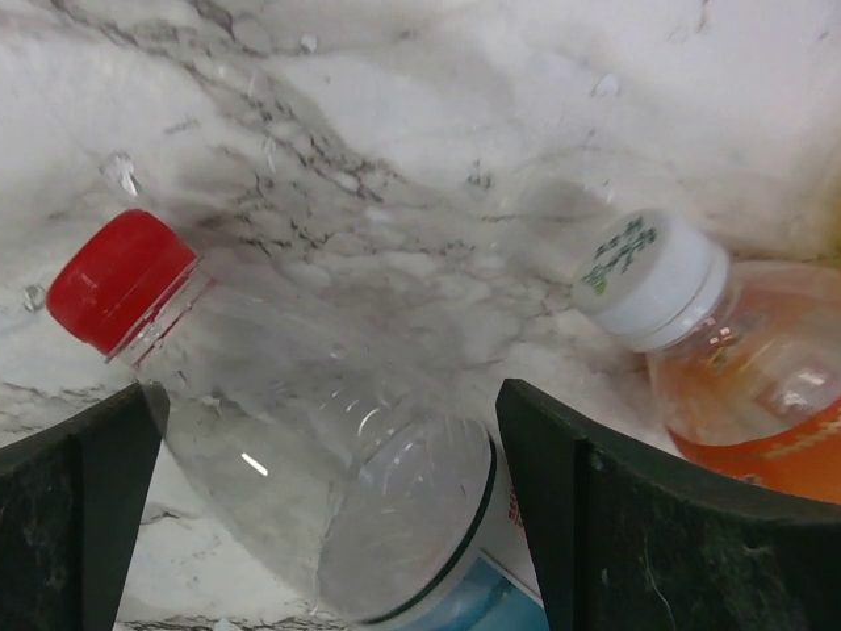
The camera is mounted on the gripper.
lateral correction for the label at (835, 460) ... right
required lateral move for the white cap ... right
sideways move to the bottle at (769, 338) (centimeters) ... 9.9 to the right
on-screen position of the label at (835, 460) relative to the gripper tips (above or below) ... below
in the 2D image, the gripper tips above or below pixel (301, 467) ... above
